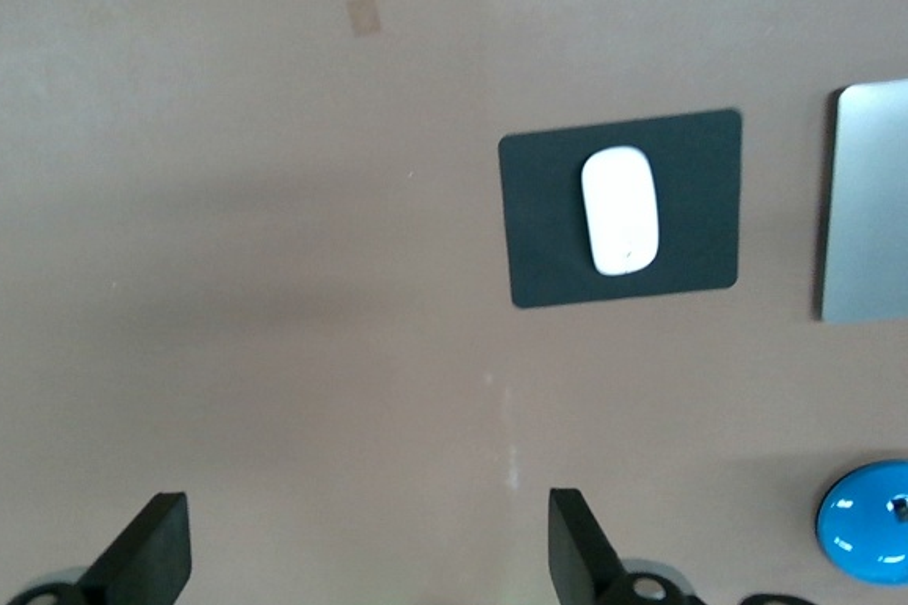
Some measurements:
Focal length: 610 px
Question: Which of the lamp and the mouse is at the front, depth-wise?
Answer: From the camera's viewpoint, the closer of the lamp and the mouse is the mouse.

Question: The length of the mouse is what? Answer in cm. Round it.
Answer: End to end, the mouse spans about 11 cm.

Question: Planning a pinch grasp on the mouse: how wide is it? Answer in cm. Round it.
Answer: A gripper closing on the mouse needs an opening of about 6 cm.

